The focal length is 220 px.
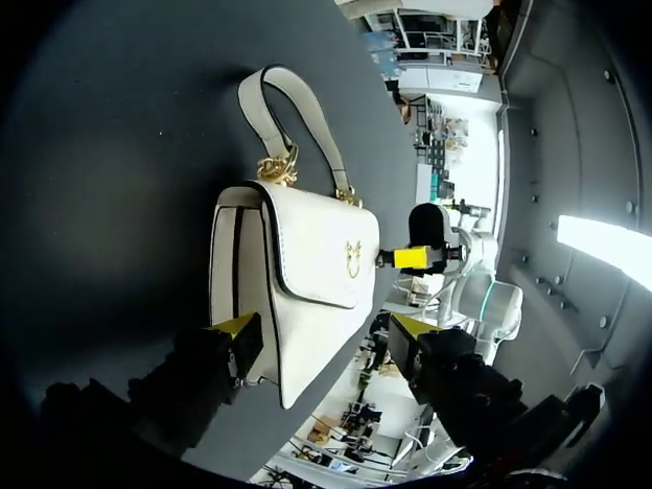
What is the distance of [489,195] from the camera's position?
394.3 centimetres

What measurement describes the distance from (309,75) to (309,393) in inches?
16.82

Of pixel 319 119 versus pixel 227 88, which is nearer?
pixel 227 88

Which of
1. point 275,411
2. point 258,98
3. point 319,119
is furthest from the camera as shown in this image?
point 275,411

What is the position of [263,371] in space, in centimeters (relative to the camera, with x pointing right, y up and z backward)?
(-3.8, -7.9, -11.7)

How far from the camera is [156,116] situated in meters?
0.073

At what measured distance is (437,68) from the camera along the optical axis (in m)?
2.930

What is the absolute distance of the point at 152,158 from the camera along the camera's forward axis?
0.258ft

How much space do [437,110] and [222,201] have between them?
561.2 centimetres

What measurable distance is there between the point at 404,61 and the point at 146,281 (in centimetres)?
484.3

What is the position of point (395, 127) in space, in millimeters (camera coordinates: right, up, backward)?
(215, 358, -592)

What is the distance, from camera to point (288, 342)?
0.114 m

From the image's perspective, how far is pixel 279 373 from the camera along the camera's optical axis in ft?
0.354

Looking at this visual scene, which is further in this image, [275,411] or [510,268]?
[510,268]

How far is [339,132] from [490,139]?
5.433 m

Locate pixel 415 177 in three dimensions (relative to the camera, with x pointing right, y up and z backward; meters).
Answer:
(0.577, 0.432, -1.300)

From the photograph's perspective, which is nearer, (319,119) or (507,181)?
(319,119)

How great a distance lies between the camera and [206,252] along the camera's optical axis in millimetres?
122

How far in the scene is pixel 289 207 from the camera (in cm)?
11.6

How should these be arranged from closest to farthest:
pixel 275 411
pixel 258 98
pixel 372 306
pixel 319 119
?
pixel 258 98 → pixel 319 119 → pixel 275 411 → pixel 372 306

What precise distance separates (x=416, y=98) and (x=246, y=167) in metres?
5.550

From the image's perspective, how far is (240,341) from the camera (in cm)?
7.5

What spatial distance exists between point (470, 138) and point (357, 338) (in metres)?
5.283
